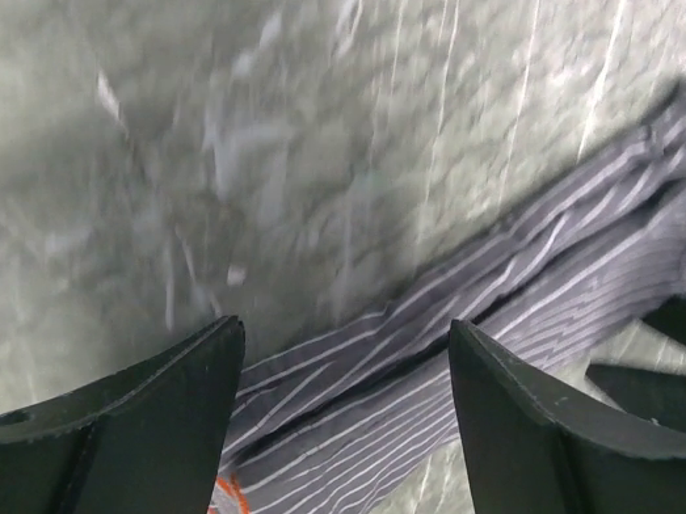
Using depth, how far is the spot at pixel (198, 350) from the spot at pixel (678, 133)?
A) 22.7 centimeters
B) 102.0 centimeters
C) 48.2 centimeters
A
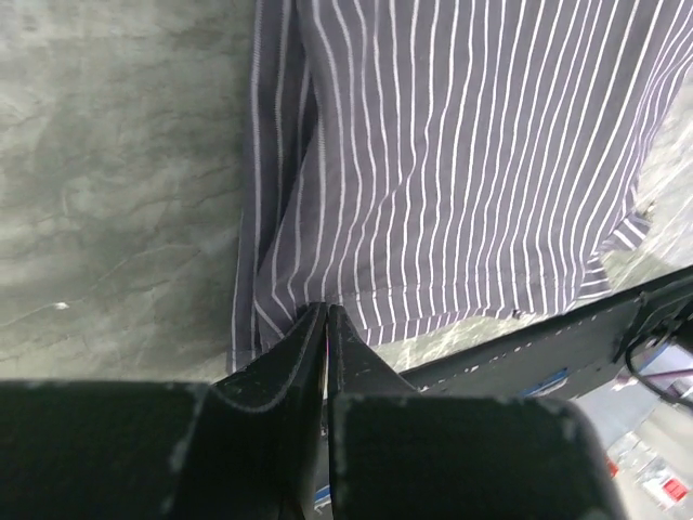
Using depth, how far is the spot at pixel (62, 246) from the spot at pixel (428, 43)?
A) 5.7 centimeters
B) 10.7 centimeters
B
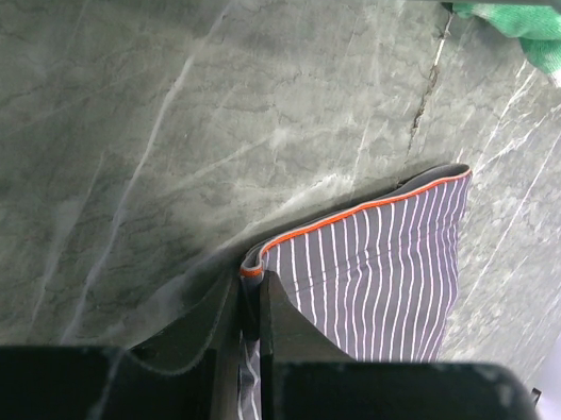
Using depth, how far is the spot at pixel (510, 177) from the spot at pixel (548, 366)?
A) 29.6 centimeters
B) 58.2 centimeters
B
